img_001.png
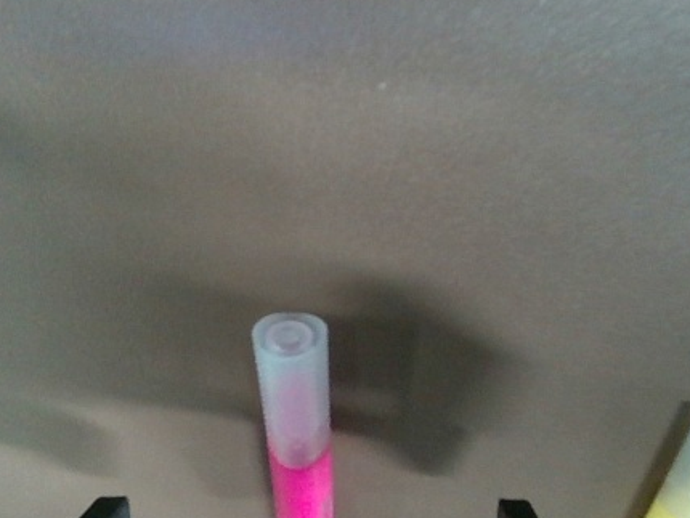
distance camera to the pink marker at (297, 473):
142 mm
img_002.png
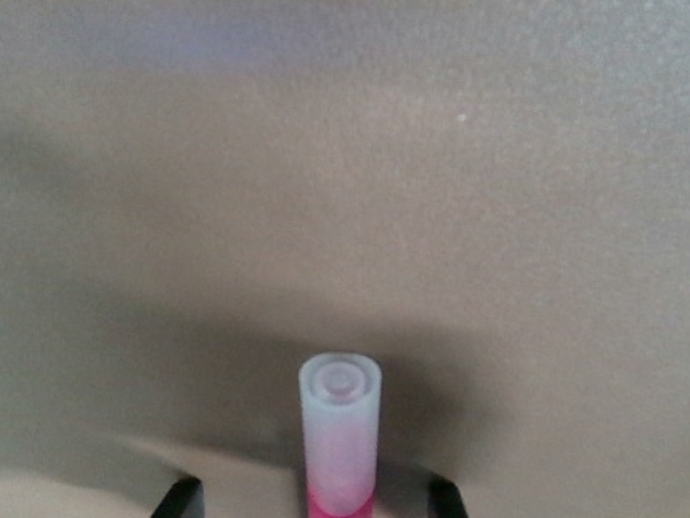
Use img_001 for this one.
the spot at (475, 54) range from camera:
98 mm
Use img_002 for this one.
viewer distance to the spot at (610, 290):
106 mm
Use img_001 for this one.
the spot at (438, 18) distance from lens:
95 mm
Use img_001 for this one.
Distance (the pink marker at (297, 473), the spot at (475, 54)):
98 mm
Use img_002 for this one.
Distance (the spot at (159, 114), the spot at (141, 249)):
25 mm
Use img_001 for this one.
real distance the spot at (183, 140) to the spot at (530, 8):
59 mm
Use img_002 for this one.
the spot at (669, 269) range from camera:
103 mm
